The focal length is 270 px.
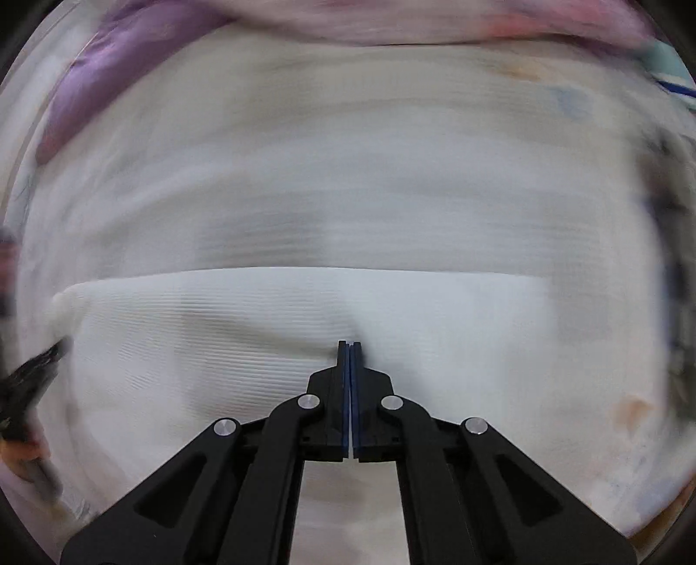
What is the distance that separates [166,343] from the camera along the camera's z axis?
0.118 metres

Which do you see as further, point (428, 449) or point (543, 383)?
point (543, 383)

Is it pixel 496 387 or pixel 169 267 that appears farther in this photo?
pixel 169 267

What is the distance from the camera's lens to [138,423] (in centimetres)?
12.3

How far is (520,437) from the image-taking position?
0.096 metres

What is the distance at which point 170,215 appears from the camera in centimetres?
13.4

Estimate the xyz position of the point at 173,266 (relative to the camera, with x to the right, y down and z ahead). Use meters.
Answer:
(-0.099, -0.012, 0.130)

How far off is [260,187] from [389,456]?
13.1cm

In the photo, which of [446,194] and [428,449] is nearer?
[428,449]

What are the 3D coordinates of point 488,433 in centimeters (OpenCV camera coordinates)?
(3.7, 3.9, 5.7)

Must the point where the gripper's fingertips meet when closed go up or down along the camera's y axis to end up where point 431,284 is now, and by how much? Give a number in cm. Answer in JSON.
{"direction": "up", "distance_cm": 3.8}

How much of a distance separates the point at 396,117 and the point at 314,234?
0.089m

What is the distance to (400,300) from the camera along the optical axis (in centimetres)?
11.3

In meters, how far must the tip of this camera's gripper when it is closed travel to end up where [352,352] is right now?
0.032

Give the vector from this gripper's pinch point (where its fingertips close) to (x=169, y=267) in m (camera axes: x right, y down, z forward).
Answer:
(-0.103, -0.048, 0.001)

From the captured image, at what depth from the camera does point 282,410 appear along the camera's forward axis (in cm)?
6.8

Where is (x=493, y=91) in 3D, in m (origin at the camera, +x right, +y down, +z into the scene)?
(0.106, -0.142, 0.136)

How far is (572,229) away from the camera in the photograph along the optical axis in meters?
0.111

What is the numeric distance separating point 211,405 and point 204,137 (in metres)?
0.161

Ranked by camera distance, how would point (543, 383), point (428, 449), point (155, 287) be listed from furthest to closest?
point (155, 287) > point (543, 383) > point (428, 449)

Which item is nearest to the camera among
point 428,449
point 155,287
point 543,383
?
point 428,449

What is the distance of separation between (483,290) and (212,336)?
0.410 feet

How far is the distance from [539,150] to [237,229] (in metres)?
0.188

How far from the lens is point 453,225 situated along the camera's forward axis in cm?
11.9

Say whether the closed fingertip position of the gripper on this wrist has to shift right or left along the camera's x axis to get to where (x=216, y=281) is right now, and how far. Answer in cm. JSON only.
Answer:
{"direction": "left", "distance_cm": 6.4}

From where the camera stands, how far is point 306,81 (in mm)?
152

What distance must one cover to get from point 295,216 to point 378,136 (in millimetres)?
64
